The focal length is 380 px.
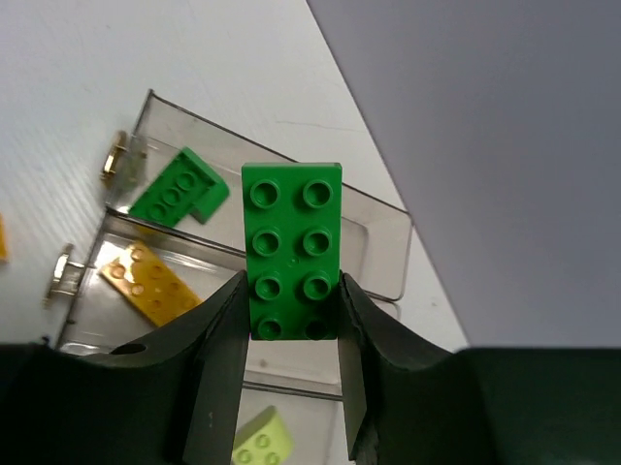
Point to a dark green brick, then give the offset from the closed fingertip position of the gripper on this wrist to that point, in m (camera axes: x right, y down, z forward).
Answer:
[180,190], offset (-0.084, -0.050, 0.115)

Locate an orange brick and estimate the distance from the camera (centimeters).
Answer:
(153, 283), 25.4 centimeters

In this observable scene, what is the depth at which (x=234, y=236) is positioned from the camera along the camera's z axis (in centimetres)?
31.0

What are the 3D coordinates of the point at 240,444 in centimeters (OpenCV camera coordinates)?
(-5.1, 14.9, 27.2)

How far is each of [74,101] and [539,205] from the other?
1.180 feet

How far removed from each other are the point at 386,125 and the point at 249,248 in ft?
0.979

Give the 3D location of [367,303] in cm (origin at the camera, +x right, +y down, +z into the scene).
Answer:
(1.6, 1.8, 10.7)

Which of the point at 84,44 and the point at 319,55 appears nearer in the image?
the point at 84,44

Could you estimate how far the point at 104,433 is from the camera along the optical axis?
4.6cm

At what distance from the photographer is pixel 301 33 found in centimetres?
37.4

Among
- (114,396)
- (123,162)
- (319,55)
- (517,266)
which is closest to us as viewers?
(114,396)

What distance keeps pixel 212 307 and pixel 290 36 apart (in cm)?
34.0

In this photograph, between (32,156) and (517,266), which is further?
(517,266)

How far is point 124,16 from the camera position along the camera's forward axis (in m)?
0.290

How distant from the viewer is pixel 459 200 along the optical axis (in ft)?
1.180

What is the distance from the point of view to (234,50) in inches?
13.15

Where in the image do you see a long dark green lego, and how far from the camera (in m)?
[291,247], 0.128 m

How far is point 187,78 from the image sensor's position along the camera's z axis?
30.9cm

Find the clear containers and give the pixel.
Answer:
(388, 208)

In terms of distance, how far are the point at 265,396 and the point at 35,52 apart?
0.300m

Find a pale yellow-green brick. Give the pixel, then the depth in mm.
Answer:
[260, 442], 278 mm

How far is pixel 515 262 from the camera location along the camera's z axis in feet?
1.130
